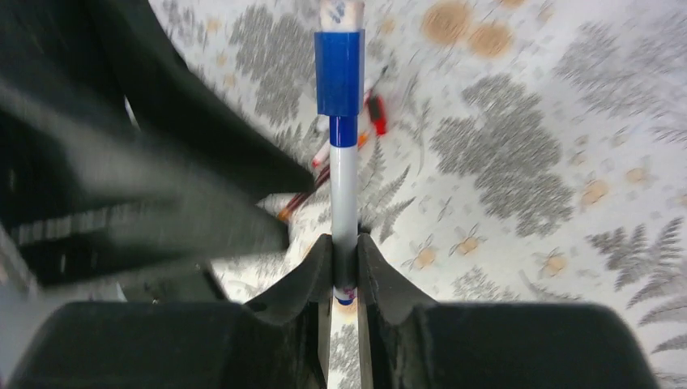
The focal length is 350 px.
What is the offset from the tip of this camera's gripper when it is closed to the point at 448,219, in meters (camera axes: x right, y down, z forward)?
(0.084, -0.001, 0.137)

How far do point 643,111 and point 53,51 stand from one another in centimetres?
32.3

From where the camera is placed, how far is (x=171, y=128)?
142mm

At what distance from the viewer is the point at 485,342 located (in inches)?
1.26

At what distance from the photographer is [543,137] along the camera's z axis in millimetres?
263

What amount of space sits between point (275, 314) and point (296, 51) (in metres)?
0.34

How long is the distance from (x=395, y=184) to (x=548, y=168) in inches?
4.63

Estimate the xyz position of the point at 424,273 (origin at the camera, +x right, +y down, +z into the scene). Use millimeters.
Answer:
(65, 63, 292)

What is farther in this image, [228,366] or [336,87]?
[336,87]

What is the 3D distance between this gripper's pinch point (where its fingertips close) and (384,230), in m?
0.16

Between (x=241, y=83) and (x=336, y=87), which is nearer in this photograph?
(x=336, y=87)

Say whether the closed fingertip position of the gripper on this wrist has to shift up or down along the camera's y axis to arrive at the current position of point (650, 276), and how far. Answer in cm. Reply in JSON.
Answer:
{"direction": "down", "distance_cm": 3.4}

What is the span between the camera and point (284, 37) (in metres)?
0.36

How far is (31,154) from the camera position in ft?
0.34

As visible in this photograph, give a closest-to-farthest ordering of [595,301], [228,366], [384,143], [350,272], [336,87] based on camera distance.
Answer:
[228,366]
[336,87]
[350,272]
[595,301]
[384,143]

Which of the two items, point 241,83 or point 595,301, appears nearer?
point 595,301

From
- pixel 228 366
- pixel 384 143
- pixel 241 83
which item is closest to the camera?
pixel 228 366

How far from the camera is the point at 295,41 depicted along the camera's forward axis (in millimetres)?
355

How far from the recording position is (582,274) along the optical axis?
0.25 meters

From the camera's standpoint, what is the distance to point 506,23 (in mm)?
277

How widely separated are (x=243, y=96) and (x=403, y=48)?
17.8cm

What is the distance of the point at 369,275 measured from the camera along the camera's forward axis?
0.10 meters

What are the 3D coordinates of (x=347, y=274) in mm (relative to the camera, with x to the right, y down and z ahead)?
(0, 27, 127)

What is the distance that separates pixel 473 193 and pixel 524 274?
7.2 cm

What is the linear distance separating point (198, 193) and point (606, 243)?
10.53 inches

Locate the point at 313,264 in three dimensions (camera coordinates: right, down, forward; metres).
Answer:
(-0.010, 0.020, 0.106)

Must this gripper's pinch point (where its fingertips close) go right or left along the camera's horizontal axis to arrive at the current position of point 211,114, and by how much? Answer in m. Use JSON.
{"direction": "left", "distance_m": 0.053}
